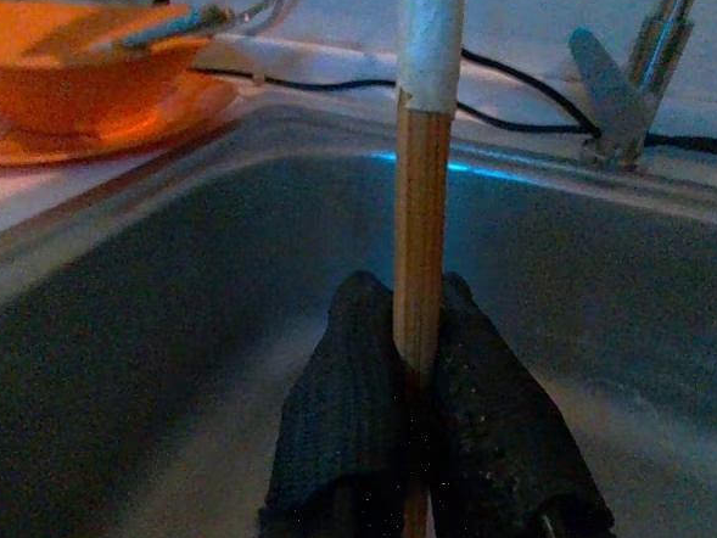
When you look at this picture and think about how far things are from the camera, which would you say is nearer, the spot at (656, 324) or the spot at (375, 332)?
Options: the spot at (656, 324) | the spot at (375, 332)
the spot at (375, 332)
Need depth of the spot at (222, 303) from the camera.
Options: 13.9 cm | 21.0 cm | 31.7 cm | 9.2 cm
31.7 cm
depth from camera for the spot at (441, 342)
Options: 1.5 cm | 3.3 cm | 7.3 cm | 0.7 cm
7.3 cm
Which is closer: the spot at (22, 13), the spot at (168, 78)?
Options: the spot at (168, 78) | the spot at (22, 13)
the spot at (168, 78)
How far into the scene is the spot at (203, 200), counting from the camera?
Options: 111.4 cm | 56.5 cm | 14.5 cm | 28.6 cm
28.6 cm
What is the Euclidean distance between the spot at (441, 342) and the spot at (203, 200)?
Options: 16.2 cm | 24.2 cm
24.2 cm
